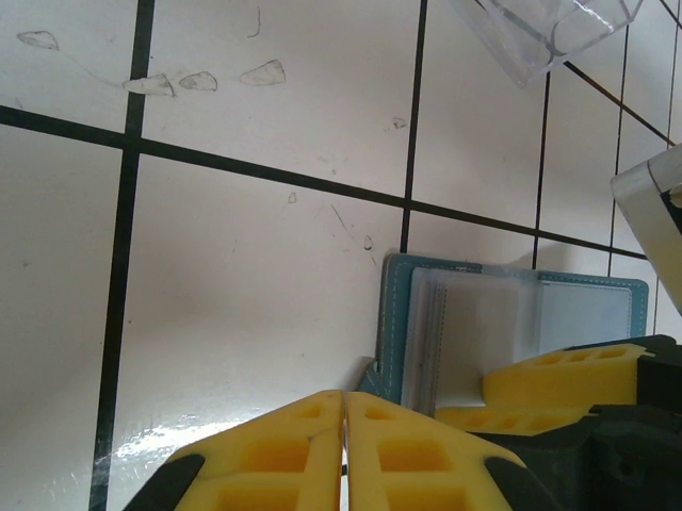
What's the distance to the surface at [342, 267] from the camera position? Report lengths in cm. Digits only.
14.7
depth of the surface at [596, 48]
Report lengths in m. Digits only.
0.261
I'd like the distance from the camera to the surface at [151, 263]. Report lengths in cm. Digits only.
11.0
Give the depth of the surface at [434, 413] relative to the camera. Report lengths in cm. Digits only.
17.1
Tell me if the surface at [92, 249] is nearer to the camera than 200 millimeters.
Yes
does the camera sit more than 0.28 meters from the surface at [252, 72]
No
